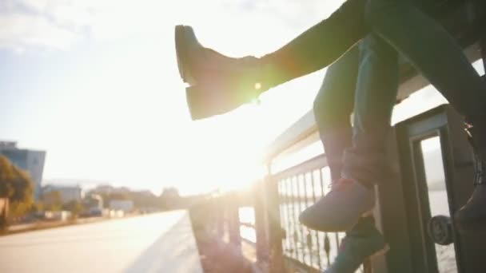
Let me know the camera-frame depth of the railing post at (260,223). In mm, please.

3910 mm or so.

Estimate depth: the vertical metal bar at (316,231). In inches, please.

About 93.0 in from the camera.

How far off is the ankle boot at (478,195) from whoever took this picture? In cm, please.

It's about 93.1 cm away.

